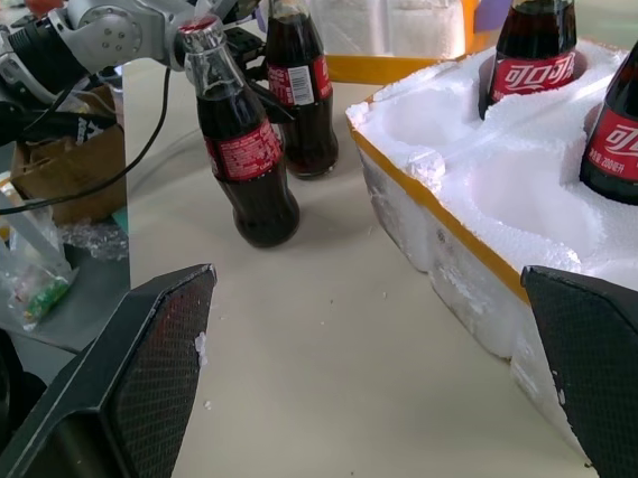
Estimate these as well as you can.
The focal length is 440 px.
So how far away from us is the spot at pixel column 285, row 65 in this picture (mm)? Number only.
353
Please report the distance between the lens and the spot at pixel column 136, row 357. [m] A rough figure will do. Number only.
0.06
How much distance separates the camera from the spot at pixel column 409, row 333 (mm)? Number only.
298
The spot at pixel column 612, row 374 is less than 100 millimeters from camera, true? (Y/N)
Y
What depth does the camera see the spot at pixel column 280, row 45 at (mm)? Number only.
347
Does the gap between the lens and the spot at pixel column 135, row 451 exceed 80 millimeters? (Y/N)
N
